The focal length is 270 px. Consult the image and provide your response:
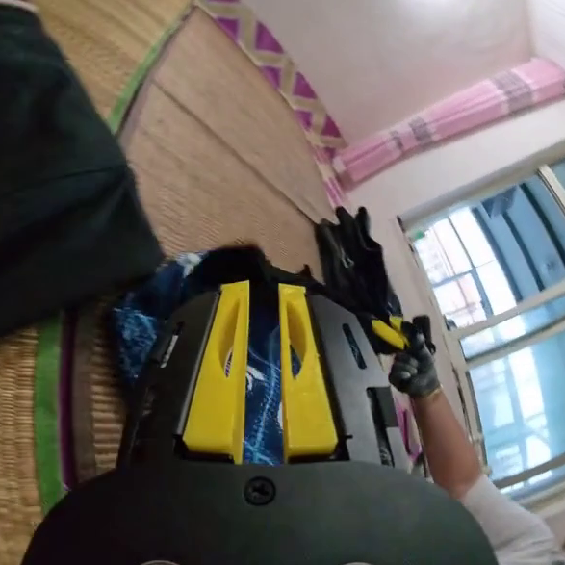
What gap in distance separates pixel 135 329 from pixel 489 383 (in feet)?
6.026

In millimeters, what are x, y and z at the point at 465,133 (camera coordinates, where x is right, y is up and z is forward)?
(1334, 1071, 1530)

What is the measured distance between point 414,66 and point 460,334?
1.754 metres

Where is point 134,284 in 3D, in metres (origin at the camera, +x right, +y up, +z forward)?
(-0.123, -0.001, 0.205)

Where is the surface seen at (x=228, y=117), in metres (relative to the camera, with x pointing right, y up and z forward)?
(-0.129, 0.406, 0.589)

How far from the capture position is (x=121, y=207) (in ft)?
0.634

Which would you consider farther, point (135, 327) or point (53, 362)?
point (135, 327)

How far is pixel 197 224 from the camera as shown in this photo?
352 millimetres

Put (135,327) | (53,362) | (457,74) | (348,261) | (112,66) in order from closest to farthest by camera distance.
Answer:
(53,362)
(135,327)
(112,66)
(348,261)
(457,74)

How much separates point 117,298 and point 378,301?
1.943ft

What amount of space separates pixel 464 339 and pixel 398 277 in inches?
22.50

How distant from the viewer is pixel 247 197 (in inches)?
20.31

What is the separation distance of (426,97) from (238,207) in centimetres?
198.0

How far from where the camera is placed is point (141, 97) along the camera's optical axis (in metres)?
0.321

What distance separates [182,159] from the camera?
0.368 m

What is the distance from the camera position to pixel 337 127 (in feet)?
5.976

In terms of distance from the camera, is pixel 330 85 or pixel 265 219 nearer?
pixel 265 219

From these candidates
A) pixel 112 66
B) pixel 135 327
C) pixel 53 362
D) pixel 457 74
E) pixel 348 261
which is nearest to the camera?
pixel 53 362

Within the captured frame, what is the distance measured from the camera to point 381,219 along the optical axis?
5.784 ft

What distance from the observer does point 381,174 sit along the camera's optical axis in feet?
6.023

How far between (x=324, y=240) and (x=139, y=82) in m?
0.577

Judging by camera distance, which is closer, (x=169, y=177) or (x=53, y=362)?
(x=53, y=362)

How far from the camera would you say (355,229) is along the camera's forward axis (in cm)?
67.9
